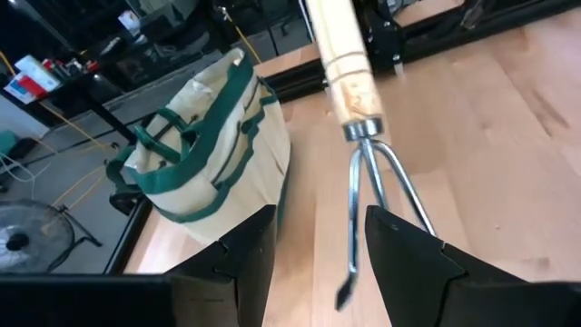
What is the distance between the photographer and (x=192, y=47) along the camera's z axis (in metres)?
2.625

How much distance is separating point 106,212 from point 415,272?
264.5cm

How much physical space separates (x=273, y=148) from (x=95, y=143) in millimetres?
3712

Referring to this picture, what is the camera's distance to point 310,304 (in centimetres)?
27.8

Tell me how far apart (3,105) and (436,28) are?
489.1 cm

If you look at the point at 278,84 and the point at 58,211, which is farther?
the point at 58,211

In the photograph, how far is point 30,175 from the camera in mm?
3446

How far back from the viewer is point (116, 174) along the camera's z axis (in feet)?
0.945

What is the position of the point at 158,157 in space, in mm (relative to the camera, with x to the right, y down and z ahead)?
(-142, -9, 309)

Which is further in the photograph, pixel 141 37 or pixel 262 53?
pixel 262 53

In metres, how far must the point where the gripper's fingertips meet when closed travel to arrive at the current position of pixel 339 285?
0.195

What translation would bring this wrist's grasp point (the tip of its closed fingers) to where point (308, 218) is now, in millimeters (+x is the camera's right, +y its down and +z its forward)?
(7, 41, 232)

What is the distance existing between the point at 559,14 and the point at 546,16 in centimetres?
1.3

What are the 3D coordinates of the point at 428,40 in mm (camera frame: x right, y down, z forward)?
(196, -181, 420)

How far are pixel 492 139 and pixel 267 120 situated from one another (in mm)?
240

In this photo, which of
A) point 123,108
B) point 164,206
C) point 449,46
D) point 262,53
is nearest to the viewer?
point 164,206

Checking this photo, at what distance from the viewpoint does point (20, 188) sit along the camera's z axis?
3.390 metres

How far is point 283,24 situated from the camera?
3.036 meters

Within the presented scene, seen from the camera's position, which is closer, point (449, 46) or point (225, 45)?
point (449, 46)

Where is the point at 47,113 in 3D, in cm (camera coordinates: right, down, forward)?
(-316.2, -67.4, 374.4)

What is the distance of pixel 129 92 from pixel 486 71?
4272 mm

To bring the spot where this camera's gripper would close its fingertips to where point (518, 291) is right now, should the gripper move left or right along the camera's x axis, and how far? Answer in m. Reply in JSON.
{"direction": "right", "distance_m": 0.023}

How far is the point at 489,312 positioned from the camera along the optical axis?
1.89 inches

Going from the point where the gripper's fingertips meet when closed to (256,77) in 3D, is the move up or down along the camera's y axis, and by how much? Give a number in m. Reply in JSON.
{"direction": "up", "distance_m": 0.125}

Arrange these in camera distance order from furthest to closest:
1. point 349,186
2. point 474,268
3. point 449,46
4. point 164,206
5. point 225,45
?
point 225,45
point 449,46
point 349,186
point 164,206
point 474,268

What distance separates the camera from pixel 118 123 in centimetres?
277.2

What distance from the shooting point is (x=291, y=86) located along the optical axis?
1.681ft
